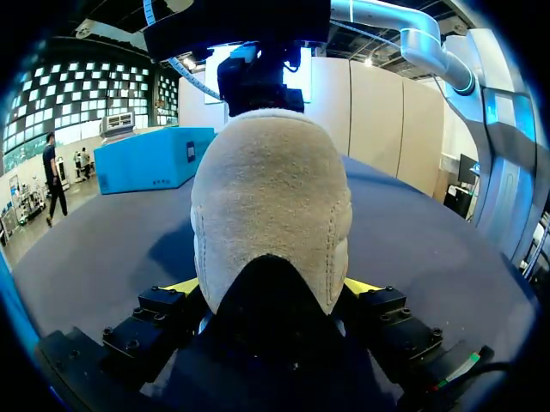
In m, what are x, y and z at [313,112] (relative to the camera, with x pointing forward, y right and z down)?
(1.924, 0.476, -1.168)

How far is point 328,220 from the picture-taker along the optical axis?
72 millimetres

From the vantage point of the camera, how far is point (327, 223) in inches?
2.82

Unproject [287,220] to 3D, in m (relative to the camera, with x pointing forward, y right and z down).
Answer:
(0.069, 0.005, 0.004)

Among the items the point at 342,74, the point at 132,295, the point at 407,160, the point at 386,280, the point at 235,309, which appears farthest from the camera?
the point at 407,160

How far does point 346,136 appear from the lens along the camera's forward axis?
1.981m

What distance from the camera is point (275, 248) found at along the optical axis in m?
0.069

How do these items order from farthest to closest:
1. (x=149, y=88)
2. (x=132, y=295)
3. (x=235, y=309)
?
(x=149, y=88) → (x=132, y=295) → (x=235, y=309)

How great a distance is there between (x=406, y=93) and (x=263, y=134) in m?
2.823

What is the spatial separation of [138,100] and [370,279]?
700.9cm

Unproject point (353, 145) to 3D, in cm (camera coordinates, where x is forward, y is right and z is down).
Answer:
(201.0, 99.8, -80.6)

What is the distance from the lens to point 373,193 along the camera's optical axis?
356 mm

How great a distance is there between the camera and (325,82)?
1731 millimetres

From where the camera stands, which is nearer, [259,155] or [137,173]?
[259,155]

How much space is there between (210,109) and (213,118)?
0.144 metres

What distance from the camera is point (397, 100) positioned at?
65.23 inches

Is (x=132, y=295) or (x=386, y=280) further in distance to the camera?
(x=386, y=280)

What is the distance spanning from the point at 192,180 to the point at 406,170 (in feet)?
8.718

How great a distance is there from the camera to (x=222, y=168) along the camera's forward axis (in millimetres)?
69

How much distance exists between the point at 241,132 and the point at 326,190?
0.042 m

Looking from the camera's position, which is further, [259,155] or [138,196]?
[138,196]

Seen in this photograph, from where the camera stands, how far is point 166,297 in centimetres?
6.9

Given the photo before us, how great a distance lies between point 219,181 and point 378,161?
250.1 centimetres
